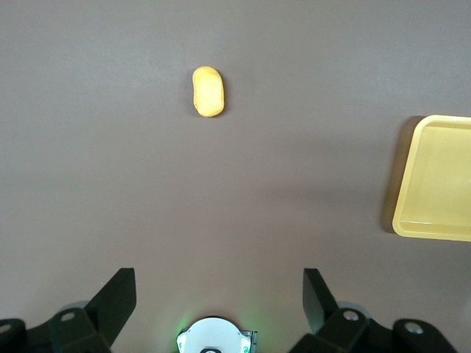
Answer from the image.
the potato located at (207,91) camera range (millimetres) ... 523
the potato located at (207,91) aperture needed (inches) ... 2.3
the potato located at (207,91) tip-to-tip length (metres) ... 0.092
